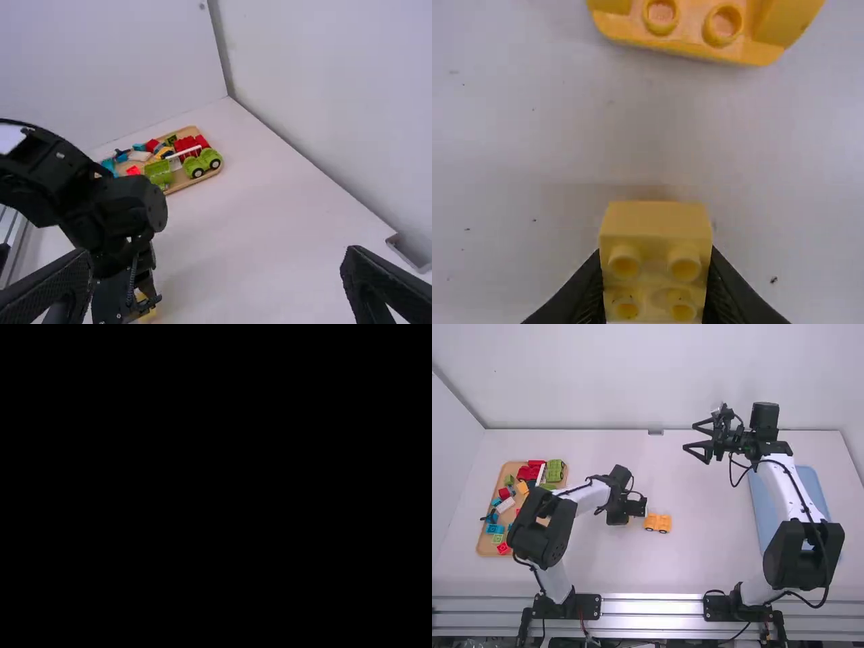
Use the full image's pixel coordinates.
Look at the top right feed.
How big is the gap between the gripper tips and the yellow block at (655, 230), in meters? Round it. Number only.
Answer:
0.02
